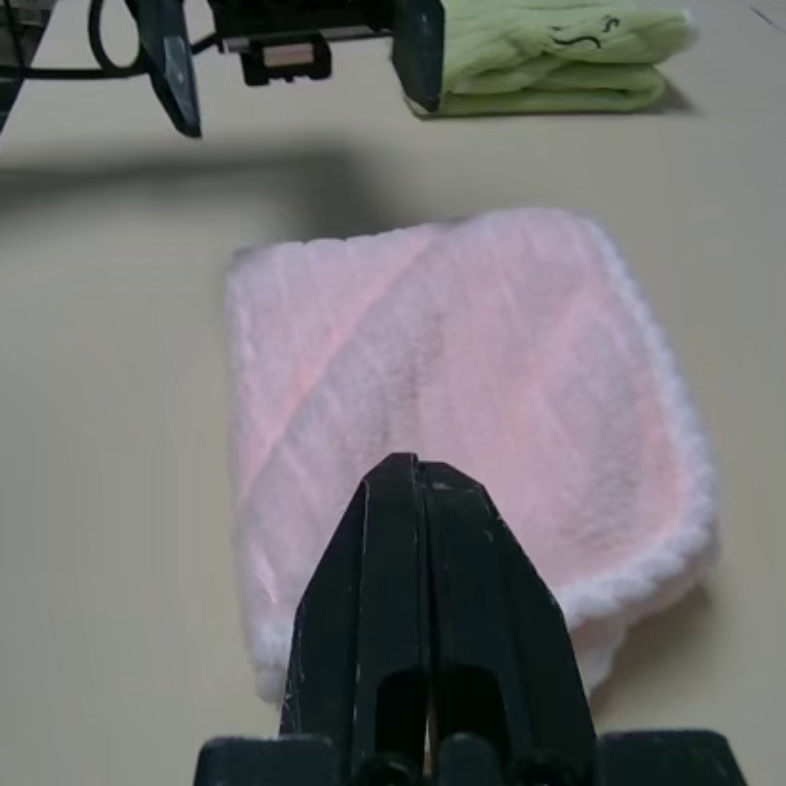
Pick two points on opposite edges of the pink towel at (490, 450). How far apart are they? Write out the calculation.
True size: about 13.2 cm
Edges: (235, 461), (705, 441)
Size in the image = sqrt((705 - 235)^2 + (461 - 441)^2) = 470 px
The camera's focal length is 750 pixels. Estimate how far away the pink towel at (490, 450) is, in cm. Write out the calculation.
Depth = focal length * true size / size in the image = 750 * 13.2 / 470 = 21.1 cm
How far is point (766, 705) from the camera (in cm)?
19.3
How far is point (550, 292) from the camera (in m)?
0.241
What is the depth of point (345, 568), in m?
0.097
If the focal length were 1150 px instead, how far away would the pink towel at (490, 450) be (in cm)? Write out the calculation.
Depth = focal length * true size / size in the image = 1150 * 13.2 / 470 = 32.3 cm
